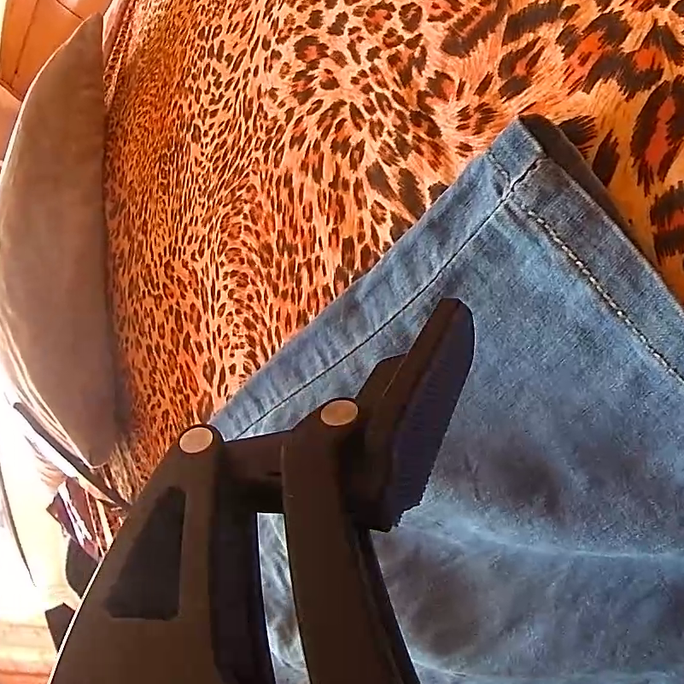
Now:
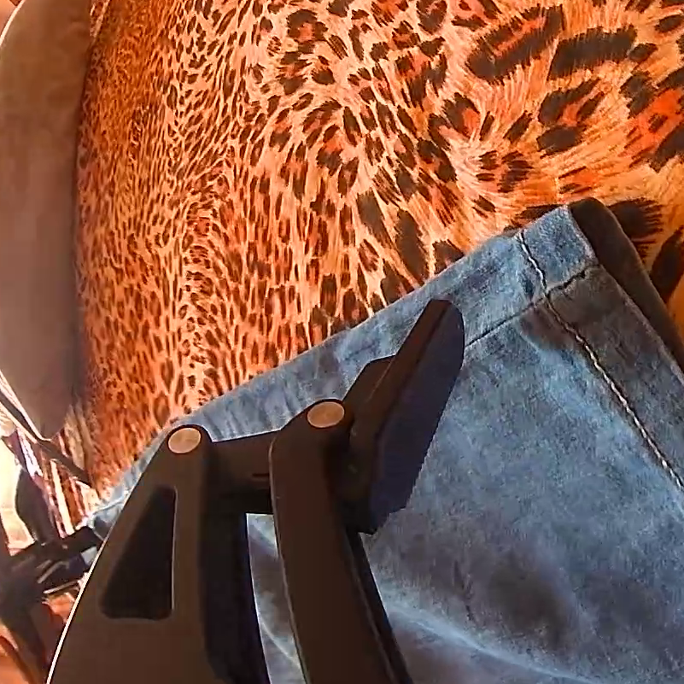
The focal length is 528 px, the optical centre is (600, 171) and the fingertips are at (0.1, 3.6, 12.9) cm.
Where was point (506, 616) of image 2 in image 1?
[509, 491]
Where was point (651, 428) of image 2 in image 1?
[604, 282]
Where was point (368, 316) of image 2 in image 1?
[380, 258]
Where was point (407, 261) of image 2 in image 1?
[409, 206]
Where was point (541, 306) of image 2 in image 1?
[509, 200]
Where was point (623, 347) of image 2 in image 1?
[573, 220]
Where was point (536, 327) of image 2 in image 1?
[507, 220]
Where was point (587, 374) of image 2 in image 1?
[550, 248]
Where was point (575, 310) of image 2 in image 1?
[532, 196]
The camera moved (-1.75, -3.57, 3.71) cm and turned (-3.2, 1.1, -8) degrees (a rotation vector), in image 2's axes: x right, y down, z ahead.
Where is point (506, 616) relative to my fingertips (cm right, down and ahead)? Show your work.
Same point in image 1: (509, 491)
Lens distortion: too large to triangulate
Depth by eye ≈ 11.0 cm
Right of the camera ≈ -2.7 cm
Down from the camera ≈ 12.9 cm
Offset = (right, down, depth) - fingertips = (-2.7, 12.9, 11.0) - (0.1, 3.6, 12.9) = (-2.8, 9.3, -1.9) cm
Between the fingers? no
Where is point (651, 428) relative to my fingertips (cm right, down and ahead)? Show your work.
Same point in image 1: (604, 282)
Lens distortion: too large to triangulate
Depth by eye ≈ 11.2 cm
Right of the camera ≈ 1.2 cm
Down from the camera ≈ 6.0 cm
Offset = (right, down, depth) - fingertips = (1.2, 6.0, 11.2) - (0.1, 3.6, 12.9) = (1.1, 2.4, -1.7) cm
Between the fingers? no
